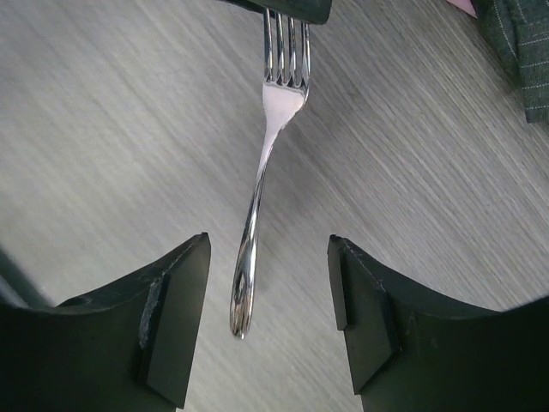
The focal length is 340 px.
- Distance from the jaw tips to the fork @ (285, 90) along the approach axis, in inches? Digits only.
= 2.5
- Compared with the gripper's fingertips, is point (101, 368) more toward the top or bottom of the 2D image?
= bottom
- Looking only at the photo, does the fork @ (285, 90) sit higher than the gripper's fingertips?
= yes
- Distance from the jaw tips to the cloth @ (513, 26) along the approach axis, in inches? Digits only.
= 3.9
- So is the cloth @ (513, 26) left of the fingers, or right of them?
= right
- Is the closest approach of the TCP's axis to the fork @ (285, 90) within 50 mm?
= yes
